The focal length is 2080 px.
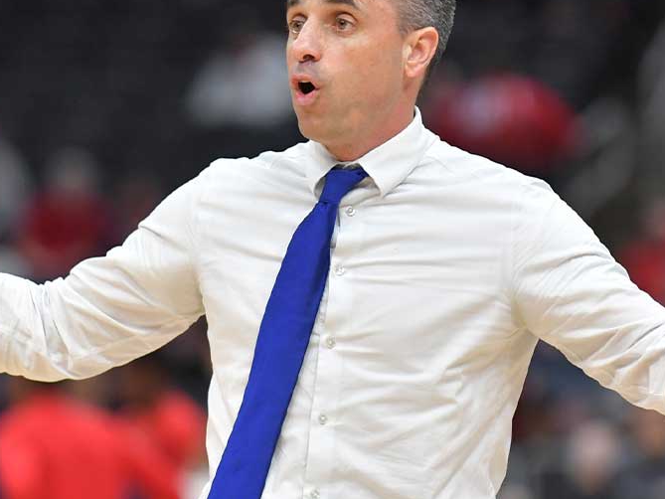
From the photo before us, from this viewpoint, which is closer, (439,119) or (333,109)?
(333,109)

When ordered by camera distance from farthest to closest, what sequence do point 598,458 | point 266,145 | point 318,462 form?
point 266,145
point 598,458
point 318,462

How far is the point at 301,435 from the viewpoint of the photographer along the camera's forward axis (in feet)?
12.6

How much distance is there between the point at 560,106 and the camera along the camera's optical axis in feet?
51.7

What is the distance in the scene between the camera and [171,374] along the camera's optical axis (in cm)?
1383

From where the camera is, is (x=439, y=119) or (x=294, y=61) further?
(x=439, y=119)

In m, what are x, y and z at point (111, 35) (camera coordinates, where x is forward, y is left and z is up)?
(19.07, 2.03, 1.97)

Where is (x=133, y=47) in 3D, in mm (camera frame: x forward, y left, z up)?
(18811, 1806, 1838)

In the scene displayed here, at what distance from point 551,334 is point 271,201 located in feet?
2.01

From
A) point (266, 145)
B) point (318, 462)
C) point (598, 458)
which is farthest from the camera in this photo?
point (266, 145)

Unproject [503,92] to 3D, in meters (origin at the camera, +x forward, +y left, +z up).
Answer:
(15.56, -1.28, 1.17)

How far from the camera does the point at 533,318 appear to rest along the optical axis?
12.8 ft

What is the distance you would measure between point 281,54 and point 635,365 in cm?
1440

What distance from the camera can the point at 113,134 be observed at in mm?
17617

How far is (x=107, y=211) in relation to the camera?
1650 centimetres

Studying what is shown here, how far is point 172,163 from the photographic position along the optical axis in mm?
16848

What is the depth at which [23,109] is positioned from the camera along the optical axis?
18177mm

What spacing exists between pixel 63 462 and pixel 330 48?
6.08 metres

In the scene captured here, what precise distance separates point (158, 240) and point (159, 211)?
0.22 feet

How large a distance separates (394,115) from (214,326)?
54 cm

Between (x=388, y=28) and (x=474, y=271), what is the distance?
502mm

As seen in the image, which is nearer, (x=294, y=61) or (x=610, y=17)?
(x=294, y=61)

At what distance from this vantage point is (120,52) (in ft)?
61.7
